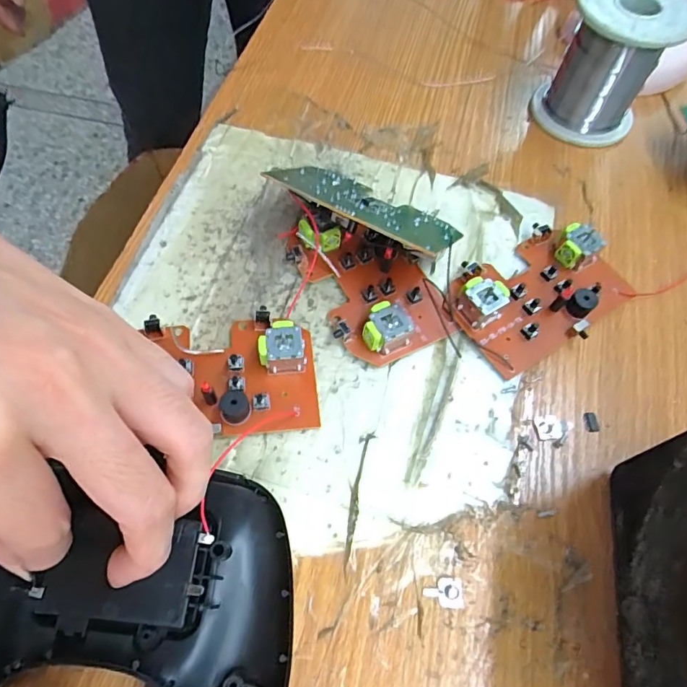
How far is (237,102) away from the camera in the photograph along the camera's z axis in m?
0.30

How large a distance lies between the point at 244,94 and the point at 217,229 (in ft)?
0.36

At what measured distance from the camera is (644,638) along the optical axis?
0.17 metres

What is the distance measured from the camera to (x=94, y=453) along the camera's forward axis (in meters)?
0.12

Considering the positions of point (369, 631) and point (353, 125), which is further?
point (353, 125)

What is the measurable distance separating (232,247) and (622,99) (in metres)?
0.24

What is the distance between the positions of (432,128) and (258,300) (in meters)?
0.16

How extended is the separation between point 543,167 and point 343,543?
0.24 metres

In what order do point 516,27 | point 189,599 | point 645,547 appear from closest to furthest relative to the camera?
point 189,599, point 645,547, point 516,27

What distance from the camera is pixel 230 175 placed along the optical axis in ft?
0.88

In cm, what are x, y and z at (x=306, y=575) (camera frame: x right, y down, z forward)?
(-1.4, 8.8, 17.4)

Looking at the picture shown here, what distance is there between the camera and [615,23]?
0.822 feet

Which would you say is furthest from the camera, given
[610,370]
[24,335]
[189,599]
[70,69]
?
[70,69]

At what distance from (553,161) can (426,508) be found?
225mm

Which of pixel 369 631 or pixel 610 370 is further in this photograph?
pixel 610 370

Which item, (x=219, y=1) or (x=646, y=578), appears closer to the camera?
(x=646, y=578)

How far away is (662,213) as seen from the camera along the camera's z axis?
10.83 inches

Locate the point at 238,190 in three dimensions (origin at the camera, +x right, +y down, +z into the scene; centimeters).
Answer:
(-5.8, -8.4, 26.3)

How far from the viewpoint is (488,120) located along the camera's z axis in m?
0.31

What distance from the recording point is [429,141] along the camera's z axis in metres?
0.29

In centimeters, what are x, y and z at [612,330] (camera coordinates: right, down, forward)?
(13.0, -0.6, 23.2)

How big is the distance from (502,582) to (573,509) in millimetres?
44

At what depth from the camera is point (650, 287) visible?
0.25 meters
